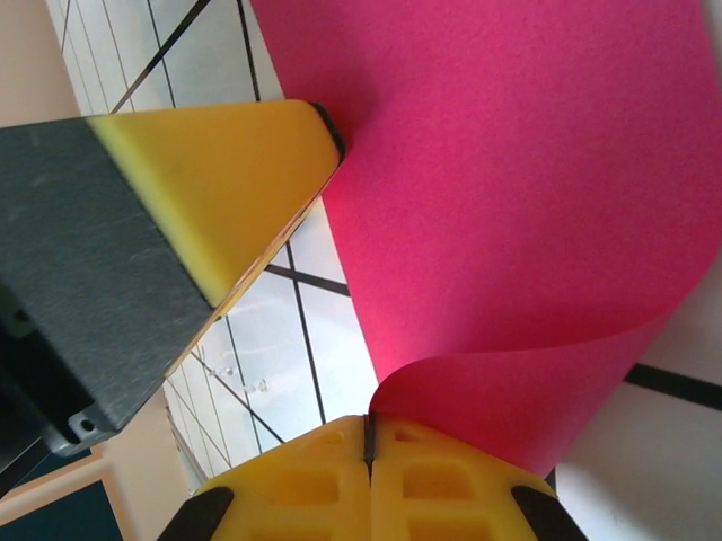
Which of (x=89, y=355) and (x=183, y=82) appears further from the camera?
(x=183, y=82)

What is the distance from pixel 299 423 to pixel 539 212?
162mm

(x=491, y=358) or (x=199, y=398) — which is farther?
(x=199, y=398)

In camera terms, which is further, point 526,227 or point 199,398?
point 199,398

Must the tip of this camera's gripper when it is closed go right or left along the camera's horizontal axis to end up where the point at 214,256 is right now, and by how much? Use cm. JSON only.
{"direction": "left", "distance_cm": 2.6}

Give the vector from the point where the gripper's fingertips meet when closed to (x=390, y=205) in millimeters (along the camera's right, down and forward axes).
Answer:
(5, -51, 11)

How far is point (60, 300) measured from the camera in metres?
0.077

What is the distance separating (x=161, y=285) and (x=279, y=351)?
128mm

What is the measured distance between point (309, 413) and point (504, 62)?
0.517 feet

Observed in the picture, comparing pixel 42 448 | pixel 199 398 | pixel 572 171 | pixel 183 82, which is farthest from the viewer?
pixel 199 398

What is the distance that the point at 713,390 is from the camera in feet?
0.200

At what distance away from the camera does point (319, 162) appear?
0.094 meters

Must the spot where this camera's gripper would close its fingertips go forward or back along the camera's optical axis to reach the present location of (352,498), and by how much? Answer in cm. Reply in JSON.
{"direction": "back", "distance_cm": 3.2}

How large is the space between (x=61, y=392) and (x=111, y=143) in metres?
0.057

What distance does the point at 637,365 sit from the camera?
0.069 meters

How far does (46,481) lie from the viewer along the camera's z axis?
60.2cm

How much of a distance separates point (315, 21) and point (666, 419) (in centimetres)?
11.0

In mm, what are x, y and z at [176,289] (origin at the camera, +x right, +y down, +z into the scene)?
(-31, 2, 75)

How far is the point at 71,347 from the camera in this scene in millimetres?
80

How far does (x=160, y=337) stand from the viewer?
0.258 ft

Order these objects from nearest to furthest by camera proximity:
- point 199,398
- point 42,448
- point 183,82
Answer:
point 42,448 < point 183,82 < point 199,398

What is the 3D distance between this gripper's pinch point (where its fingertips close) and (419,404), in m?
0.016

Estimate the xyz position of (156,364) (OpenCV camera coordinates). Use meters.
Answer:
(-0.037, 0.016, 0.081)

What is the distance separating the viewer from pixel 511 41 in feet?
0.228

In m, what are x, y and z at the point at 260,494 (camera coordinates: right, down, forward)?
(-0.014, 0.031, 0.063)

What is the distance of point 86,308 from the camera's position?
77 millimetres
